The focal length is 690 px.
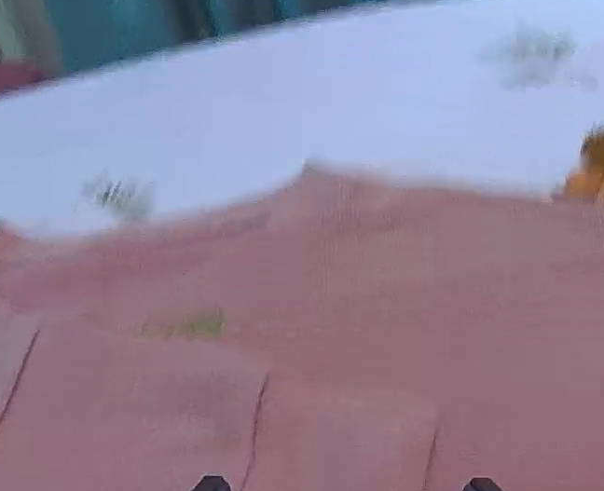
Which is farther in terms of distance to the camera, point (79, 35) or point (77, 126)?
point (79, 35)

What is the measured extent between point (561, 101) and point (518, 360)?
168mm

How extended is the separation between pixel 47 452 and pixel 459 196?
17.8cm

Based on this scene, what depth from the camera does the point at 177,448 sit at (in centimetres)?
16.8

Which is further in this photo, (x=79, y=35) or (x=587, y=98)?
(x=79, y=35)

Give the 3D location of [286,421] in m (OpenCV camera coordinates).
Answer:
(-0.004, 0.044, 0.170)

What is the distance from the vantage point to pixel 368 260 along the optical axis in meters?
0.246

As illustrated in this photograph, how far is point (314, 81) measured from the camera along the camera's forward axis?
0.377m

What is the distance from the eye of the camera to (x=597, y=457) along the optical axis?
0.539ft

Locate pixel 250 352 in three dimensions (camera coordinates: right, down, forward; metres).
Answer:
(-0.017, 0.034, 0.222)

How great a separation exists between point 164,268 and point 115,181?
0.094 meters

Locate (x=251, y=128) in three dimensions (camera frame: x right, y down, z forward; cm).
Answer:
(-2.6, -6.0, 35.1)

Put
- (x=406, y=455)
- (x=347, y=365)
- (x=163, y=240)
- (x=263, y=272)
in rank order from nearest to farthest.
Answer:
(x=406, y=455) < (x=347, y=365) < (x=263, y=272) < (x=163, y=240)

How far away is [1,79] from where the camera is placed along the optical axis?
1.282 metres

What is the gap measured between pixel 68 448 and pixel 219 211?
13.9 centimetres

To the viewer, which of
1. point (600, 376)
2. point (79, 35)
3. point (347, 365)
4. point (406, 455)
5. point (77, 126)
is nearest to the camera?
point (406, 455)

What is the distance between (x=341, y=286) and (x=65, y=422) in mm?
104

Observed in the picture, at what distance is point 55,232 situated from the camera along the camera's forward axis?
319mm

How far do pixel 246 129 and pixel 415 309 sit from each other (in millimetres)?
166

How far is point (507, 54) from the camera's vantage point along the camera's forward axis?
0.358 metres

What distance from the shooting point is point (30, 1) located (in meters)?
1.263

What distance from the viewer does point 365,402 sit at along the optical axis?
0.577 feet

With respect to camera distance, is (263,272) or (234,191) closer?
(263,272)
